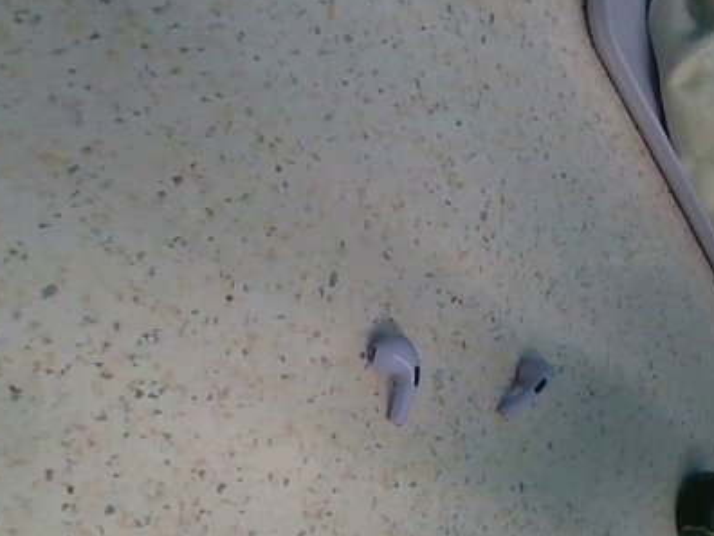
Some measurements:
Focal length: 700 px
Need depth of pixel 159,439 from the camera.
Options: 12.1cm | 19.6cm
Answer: 19.6cm
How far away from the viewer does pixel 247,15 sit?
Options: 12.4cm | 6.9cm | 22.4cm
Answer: 22.4cm
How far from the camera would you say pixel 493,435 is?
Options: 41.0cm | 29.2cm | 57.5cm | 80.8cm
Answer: 29.2cm
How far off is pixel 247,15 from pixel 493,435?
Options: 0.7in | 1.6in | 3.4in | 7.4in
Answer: 7.4in
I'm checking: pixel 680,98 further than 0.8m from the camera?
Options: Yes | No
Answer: No
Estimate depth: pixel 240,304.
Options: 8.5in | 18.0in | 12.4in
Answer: 8.5in
